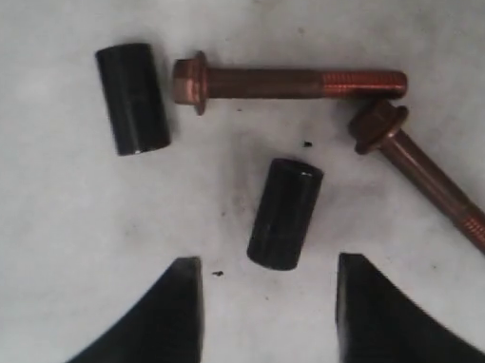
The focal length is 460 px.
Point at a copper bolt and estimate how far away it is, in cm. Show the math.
Position in the image: (200, 82)
Endpoints: (173, 83), (407, 83)
Apparent size = 407 - 173 = 234 px
Actual size ≈ 7.0 cm
Distance from the camera = focal length * actual size / apparent size = 460 * 7.0 / 234 = 13.8 cm
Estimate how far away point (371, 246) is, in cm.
15.7
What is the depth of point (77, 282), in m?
0.164
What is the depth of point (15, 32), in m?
0.151
